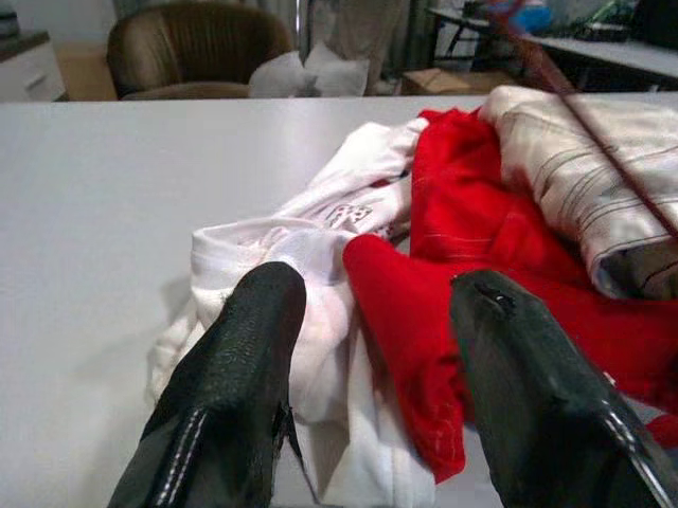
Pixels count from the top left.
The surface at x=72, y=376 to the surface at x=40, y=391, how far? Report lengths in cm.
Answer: 1.5
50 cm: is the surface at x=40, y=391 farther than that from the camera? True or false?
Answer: False.
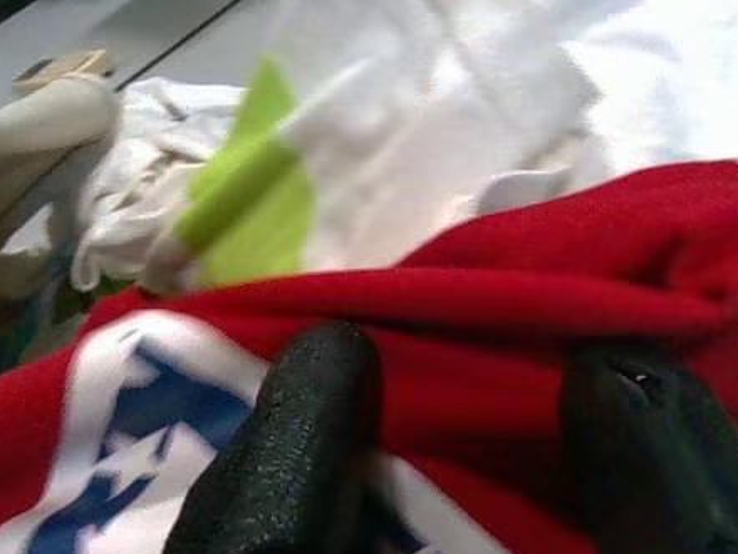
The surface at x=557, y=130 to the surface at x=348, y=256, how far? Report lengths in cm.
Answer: 4.9
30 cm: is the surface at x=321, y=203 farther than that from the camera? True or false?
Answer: False.
